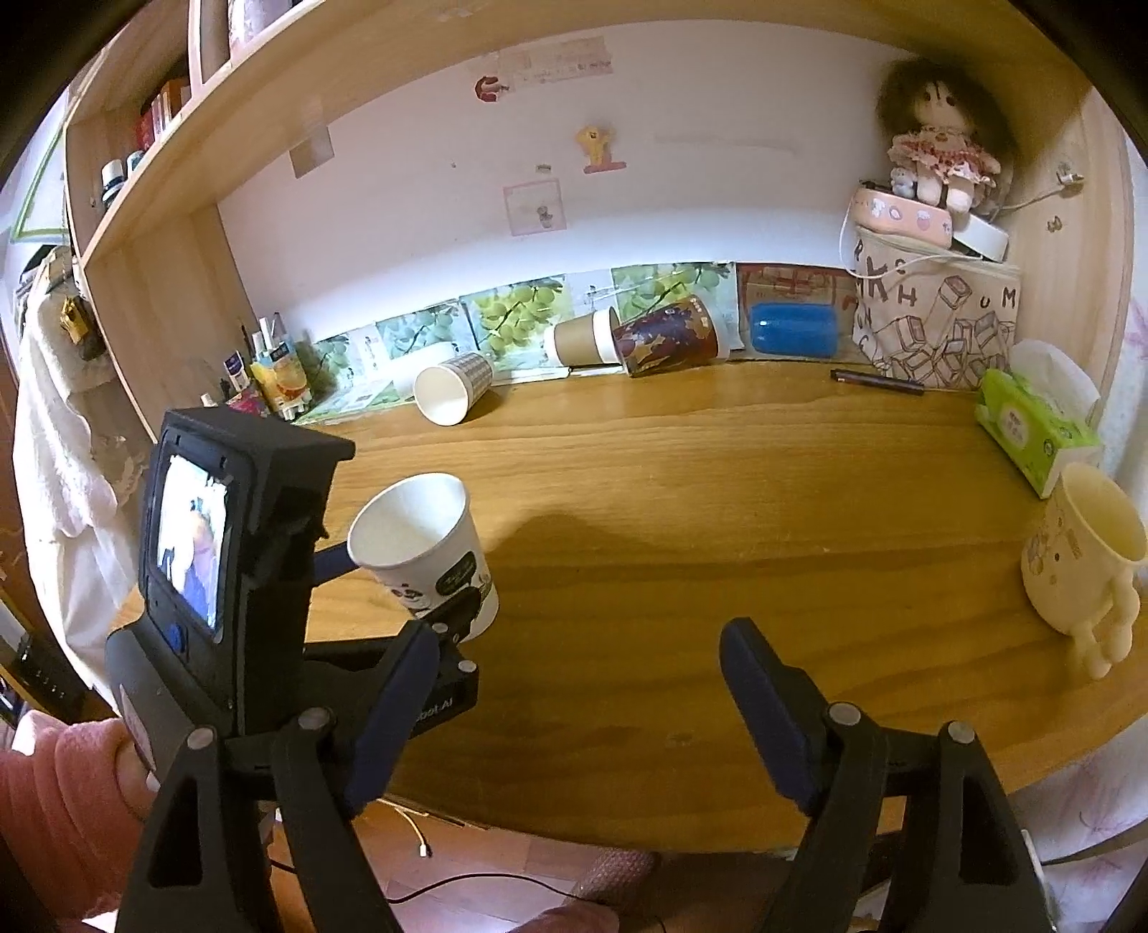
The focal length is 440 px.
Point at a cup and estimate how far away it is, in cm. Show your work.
Position in the image: (416, 536)
Edges: (377, 494), (499, 602)
Span in pixels = √((499 - 377)² + (602 - 494)²) = 163 px
Physical span ≈ 10.0 cm
Depth = focal length · physical span / span in pixels = 440 · 10.0 / 163 = 27.0 cm
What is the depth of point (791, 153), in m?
0.353
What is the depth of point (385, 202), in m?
0.466
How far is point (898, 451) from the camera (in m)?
0.315
